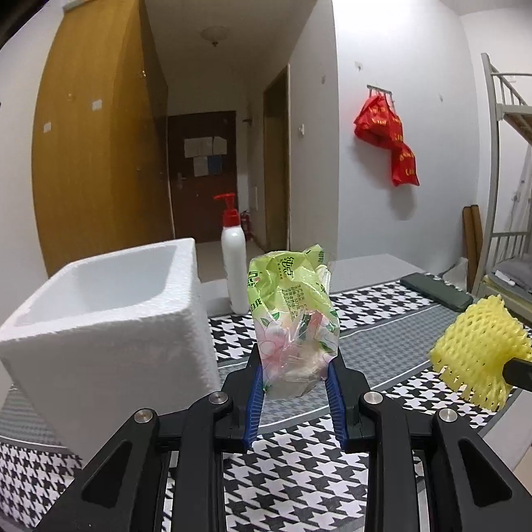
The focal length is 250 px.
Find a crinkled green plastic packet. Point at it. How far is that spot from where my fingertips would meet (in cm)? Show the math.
Where the fingertips would meet: at (294, 350), depth ≈ 13.1 cm
Crinkled green plastic packet: at (292, 320), depth ≈ 11.1 cm
Forward = object depth − fingertip depth = 11.1 − 13.1 = -2.0 cm
Right of the fingertips ≈ -0.1 cm
Down from the fingertips ≈ -1.9 cm
Straight-line distance = √(forward² + right² + down²) = √((-2.0)² + (-0.1)² + (-1.9)²) = 2.8 cm
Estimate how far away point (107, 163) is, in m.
0.938
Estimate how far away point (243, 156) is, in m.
3.454
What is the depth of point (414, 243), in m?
1.747
